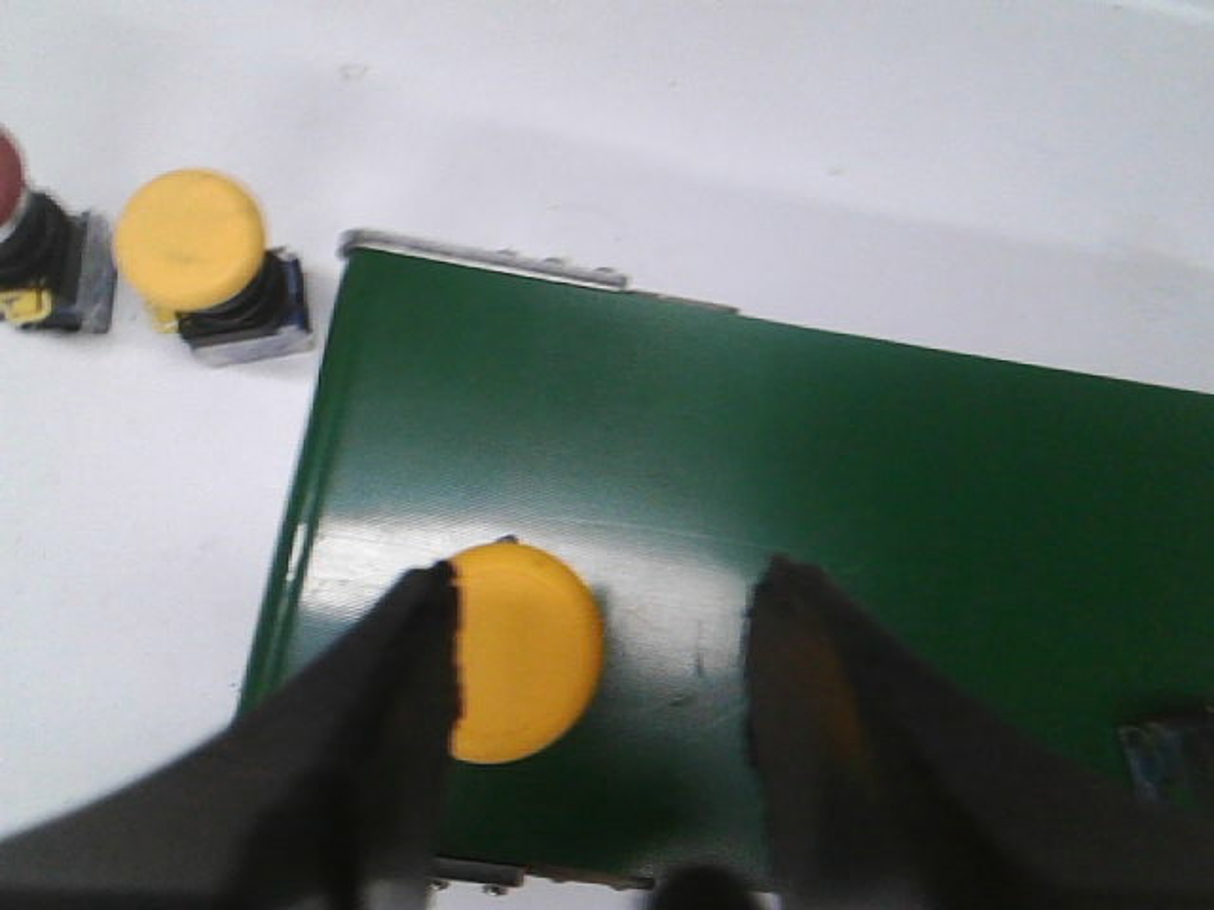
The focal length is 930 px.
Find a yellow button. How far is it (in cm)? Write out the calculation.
Pixel: (528, 653)
Edges: (527, 546), (527, 755)
Span in pixels = 755 − 546 = 209 px
Actual span ≈ 4.3 cm
Distance from the camera = focal length × actual span ÷ span in pixels = 930 × 4.3 ÷ 209 = 19.1 cm
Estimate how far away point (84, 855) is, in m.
0.06
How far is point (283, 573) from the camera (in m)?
0.24
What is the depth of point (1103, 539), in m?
0.26
